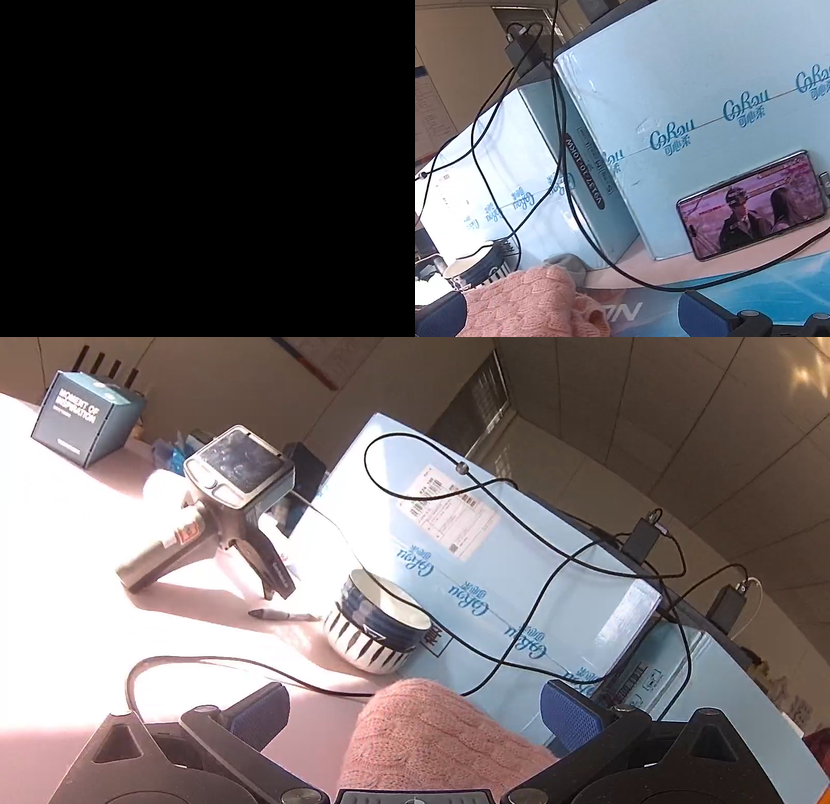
Which sits closer to the camera, the blue printed mat at (823, 287) or pixel (644, 69), in this frame?
(A) pixel (644, 69) (B) the blue printed mat at (823, 287)
Answer: B
Which is nearest the camera out of pixel (492, 6) and the phone at (753, 205)?
(A) pixel (492, 6) (B) the phone at (753, 205)
Answer: B
camera to pixel (438, 136) distance pls
(A) 2170 mm (B) 4743 mm
Answer: A
Which is nearest the camera out of pixel (740, 58) and pixel (421, 244)?
(A) pixel (740, 58) (B) pixel (421, 244)
Answer: A
